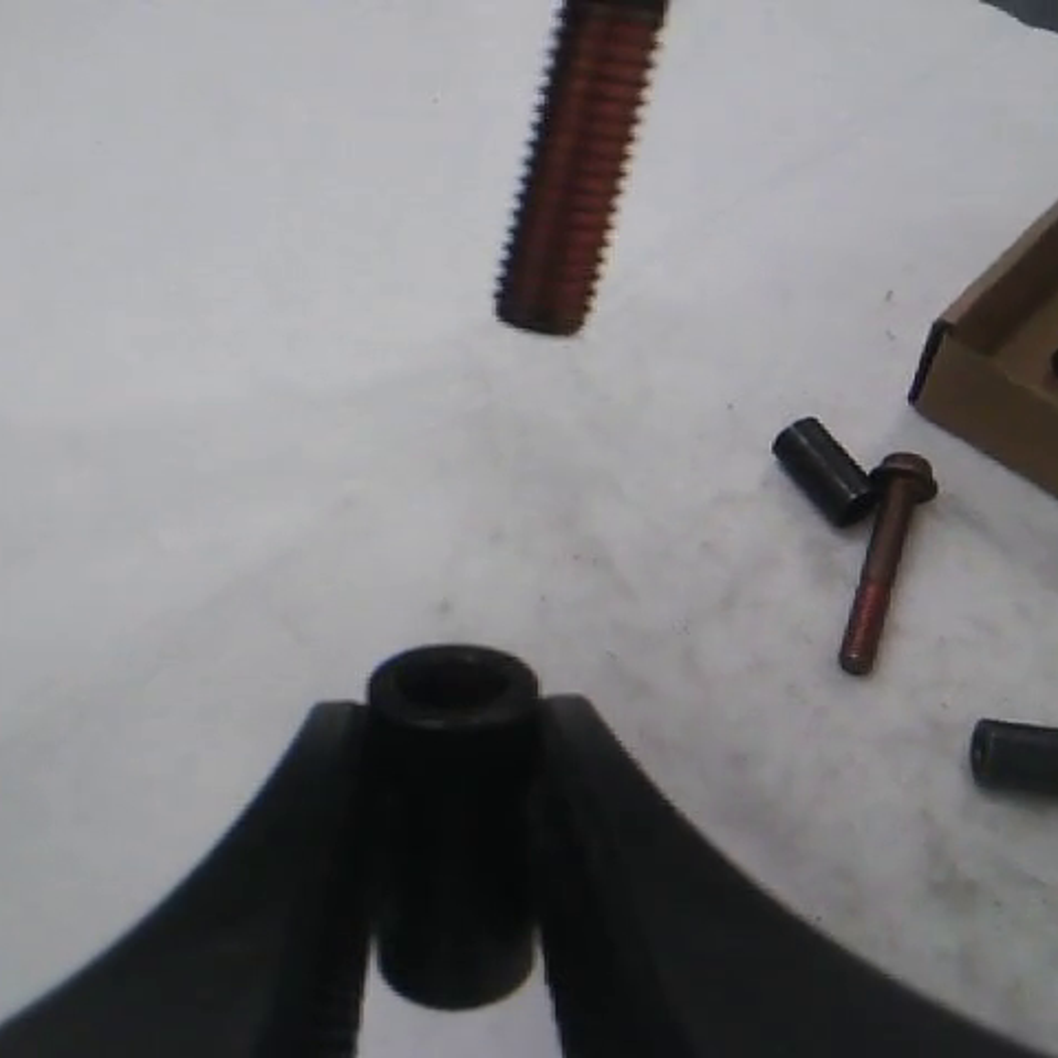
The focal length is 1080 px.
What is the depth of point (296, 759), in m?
0.10
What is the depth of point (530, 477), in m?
0.37
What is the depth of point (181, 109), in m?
0.52
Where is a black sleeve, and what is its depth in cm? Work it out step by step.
Location: (452, 871)
Opposite edges: (452, 644), (452, 1010)
Size in the image = 1010 − 644 = 366 px
Real size ≈ 3.7 cm
Depth = focal length × real size ÷ size in the image = 1080 × 3.7 ÷ 366 = 10.9 cm
